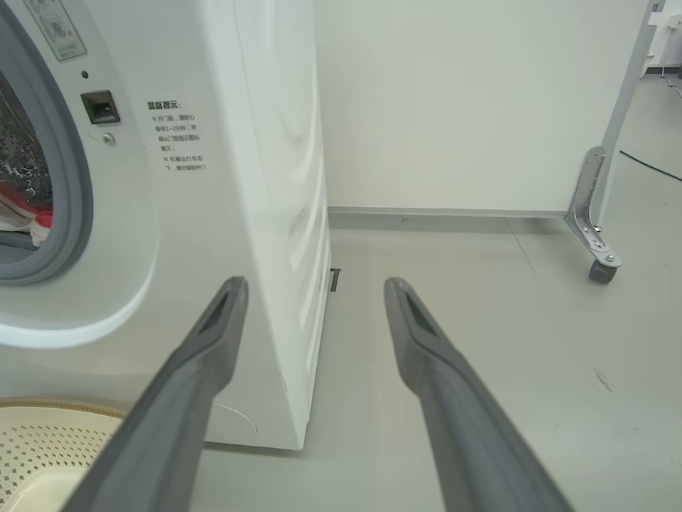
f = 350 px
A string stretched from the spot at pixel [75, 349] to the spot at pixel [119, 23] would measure 33.1 cm.
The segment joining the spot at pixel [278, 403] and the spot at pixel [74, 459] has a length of 32.0 cm.
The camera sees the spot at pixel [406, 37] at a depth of 68.1 cm.
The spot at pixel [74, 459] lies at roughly 42.3 cm from the camera.
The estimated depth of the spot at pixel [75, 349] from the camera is 34.8 cm.
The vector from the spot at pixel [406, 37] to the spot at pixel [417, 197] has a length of 32.5 cm.
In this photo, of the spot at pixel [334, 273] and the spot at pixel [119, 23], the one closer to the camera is the spot at pixel [119, 23].
